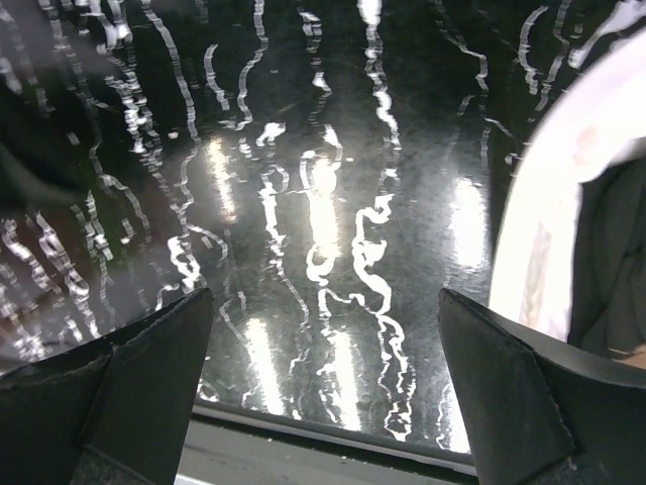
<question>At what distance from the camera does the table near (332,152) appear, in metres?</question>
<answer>The camera is 0.261 m from the table near (332,152).</answer>
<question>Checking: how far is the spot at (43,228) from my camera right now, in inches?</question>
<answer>15.5 in from the camera.</answer>
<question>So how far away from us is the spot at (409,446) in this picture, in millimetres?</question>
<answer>Its depth is about 369 mm.</answer>
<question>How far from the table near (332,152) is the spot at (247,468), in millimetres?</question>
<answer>Around 406 mm, point to point.</answer>
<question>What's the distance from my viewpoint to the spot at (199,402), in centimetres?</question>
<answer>44.8 cm.</answer>
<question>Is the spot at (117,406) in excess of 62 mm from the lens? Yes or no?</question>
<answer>yes</answer>
